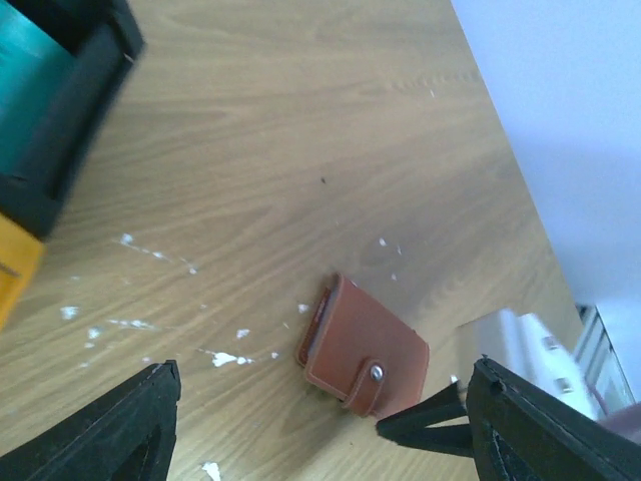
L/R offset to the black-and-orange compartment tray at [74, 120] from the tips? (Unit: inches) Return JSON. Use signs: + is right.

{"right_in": -4.3}

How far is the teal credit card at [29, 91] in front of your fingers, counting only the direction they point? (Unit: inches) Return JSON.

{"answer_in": 4.9}

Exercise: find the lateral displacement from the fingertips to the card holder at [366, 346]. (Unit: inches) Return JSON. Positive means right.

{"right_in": 1.3}

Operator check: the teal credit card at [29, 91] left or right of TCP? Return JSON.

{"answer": "left"}

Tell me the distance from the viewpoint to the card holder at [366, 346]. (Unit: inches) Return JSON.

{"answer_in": 11.0}

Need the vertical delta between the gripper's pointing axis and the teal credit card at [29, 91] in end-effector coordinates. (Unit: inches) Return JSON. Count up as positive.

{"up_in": 2.3}

